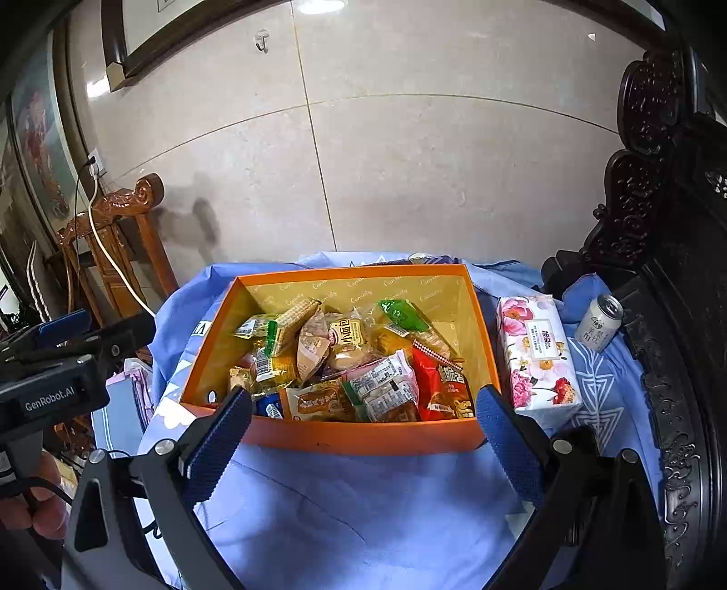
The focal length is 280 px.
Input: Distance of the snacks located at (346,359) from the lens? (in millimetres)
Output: 323 mm
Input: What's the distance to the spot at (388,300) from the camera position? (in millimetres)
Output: 411 mm
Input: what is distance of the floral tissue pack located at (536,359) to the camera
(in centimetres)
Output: 27.8 cm
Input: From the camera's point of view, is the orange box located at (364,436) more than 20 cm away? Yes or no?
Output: yes
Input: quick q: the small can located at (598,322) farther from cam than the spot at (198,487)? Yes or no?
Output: yes
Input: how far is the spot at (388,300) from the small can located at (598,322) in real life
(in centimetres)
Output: 33.1 cm
